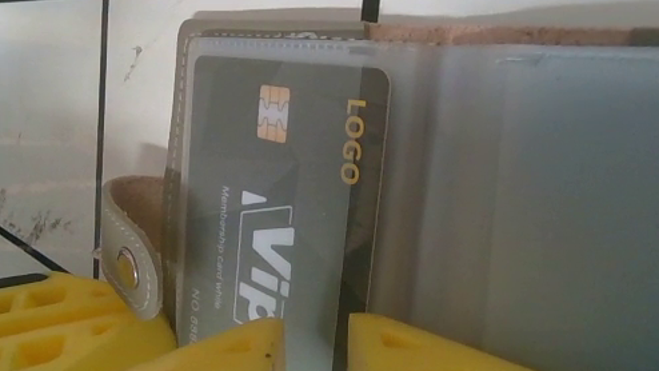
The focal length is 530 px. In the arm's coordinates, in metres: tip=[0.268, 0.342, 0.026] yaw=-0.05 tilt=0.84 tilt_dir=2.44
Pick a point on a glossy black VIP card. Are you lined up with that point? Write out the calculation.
Glossy black VIP card: pixel (282, 172)
Going straight down, the gripper lands at: (336, 335)
Offset right in the image: about -0.013 m
Offset up in the image: about 0.030 m
Image right, in the arm's axes = (cos(yaw), sin(yaw)) = (cos(-0.05), sin(-0.05)) = (0.999, -0.050)
Image up, in the arm's axes = (-sin(yaw), cos(yaw)) = (0.050, 0.999)
Move = offset right * image right + offset up * image up = -0.013 * (0.999, -0.050) + 0.030 * (0.050, 0.999) = (-0.011, 0.031) m
New position = tip + move = (0.268, 0.342) + (-0.011, 0.031) = (0.257, 0.373) m
Length of the move = sqrt((-0.011)^2 + 0.031^2) = 0.033 m
Lined up (within 0.02 m)? 0.033 >= 0.02, so no
